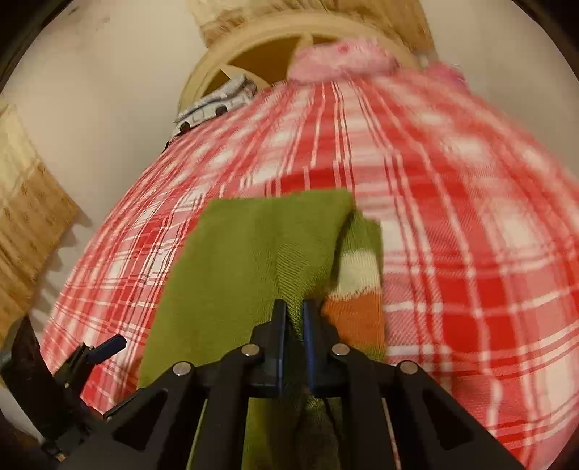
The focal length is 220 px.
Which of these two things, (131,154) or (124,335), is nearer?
(124,335)

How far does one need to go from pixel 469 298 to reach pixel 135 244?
543 mm

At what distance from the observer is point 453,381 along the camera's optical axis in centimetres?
10.1

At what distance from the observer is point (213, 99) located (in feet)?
3.49

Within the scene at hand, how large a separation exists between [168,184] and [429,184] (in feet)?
2.05

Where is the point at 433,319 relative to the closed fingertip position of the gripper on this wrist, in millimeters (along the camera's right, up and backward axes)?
(106, -16, -8)

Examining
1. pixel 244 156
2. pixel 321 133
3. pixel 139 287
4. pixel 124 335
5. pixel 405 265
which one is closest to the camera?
pixel 405 265

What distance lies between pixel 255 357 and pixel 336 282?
0.10m

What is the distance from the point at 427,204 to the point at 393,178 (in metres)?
0.06

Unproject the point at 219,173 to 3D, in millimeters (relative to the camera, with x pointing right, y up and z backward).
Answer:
(-154, 163, -441)

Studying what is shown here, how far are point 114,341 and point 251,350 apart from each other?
0.21 metres

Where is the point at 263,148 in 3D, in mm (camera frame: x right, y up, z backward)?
(-60, 222, -448)

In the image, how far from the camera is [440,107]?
35.4cm

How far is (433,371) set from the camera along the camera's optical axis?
112mm

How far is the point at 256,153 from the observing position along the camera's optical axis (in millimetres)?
445

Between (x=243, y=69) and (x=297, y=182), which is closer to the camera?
(x=297, y=182)

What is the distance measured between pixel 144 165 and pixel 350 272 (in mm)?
2300

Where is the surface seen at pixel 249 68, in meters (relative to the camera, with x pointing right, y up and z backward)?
(-0.278, 1.217, -1.107)

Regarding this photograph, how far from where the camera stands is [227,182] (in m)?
0.40

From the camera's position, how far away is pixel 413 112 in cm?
36.3

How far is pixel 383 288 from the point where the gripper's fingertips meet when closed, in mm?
85

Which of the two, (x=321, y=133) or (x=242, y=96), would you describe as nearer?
(x=321, y=133)

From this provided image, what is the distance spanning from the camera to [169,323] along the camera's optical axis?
0.18m

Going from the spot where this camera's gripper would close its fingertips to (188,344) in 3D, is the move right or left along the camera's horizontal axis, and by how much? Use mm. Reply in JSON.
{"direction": "left", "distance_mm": 87}

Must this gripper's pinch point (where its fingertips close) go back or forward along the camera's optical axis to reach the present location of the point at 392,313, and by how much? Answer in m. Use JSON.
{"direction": "forward", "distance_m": 0.024}

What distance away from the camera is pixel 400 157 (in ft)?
0.85

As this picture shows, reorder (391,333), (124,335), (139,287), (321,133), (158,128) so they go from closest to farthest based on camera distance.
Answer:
(391,333)
(124,335)
(139,287)
(321,133)
(158,128)
